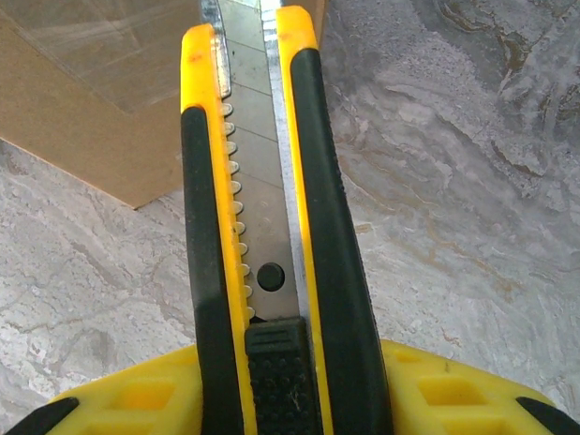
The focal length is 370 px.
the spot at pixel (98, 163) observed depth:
0.175 meters
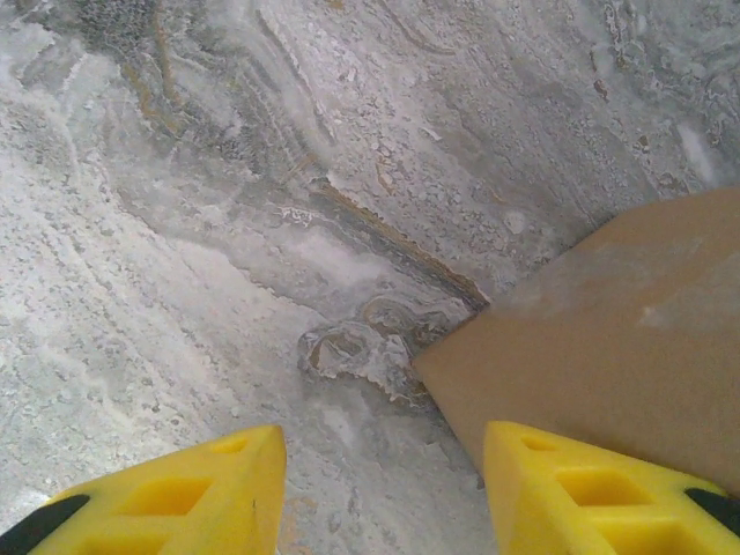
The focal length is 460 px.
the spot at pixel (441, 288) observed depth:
0.193 meters
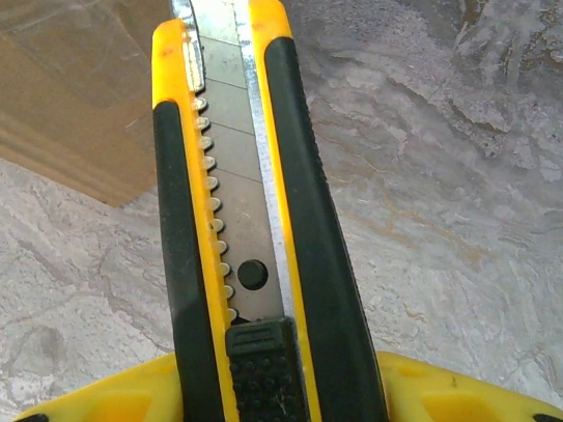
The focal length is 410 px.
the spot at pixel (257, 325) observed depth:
0.069 meters
